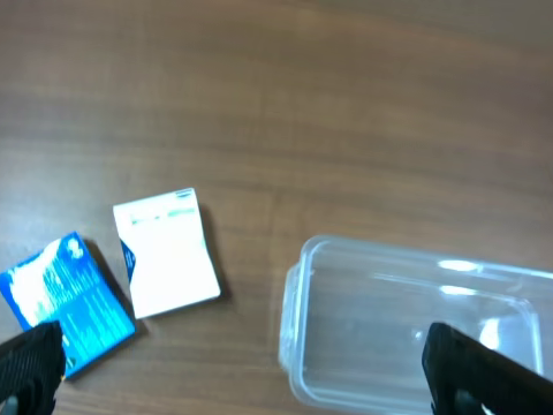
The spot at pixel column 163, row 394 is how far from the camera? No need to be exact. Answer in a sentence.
I'd estimate 14 in.
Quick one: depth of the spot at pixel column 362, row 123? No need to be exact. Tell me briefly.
19 in or so.
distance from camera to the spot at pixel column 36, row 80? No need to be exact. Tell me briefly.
Around 16 in.
